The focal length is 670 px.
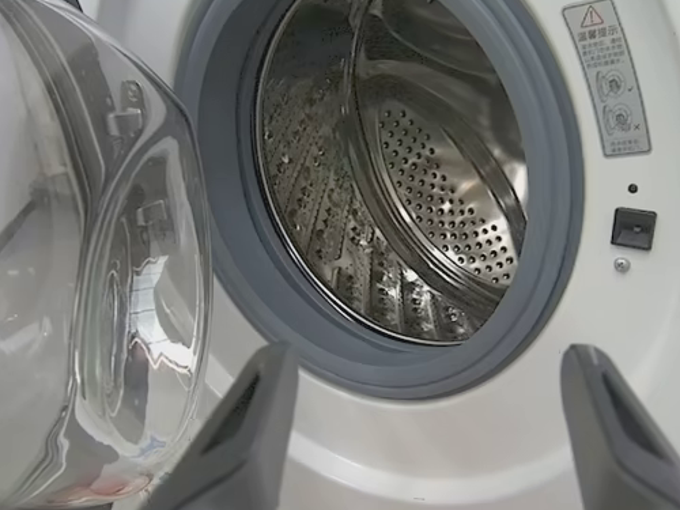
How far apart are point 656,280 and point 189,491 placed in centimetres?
34.0

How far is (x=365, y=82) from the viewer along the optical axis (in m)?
0.87

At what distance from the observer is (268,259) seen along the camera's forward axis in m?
0.62

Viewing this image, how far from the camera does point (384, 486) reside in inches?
20.64

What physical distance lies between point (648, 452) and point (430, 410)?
1.397 ft

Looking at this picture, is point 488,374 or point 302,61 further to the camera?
point 302,61

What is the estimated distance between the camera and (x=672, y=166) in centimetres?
33.9

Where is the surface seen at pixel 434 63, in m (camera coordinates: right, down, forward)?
(0.114, -0.227, 0.812)

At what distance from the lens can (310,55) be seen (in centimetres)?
79.3

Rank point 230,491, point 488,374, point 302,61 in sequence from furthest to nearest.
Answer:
point 302,61 → point 488,374 → point 230,491

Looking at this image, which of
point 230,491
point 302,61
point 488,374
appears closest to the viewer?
point 230,491

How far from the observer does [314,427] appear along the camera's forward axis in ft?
1.87

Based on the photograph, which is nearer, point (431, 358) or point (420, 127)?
point (431, 358)

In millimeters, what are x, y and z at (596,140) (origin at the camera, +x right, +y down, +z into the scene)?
(141, -63, 362)

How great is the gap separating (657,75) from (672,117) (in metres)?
0.02

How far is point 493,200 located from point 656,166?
46.8 cm

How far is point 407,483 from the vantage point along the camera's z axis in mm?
516

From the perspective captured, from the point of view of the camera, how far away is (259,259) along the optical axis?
0.60m

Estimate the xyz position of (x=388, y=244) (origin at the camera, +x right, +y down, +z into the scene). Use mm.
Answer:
(62, -12, 851)

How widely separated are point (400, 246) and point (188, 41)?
16.05 inches

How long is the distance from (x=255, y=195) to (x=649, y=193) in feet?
1.21

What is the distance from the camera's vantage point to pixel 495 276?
809 mm
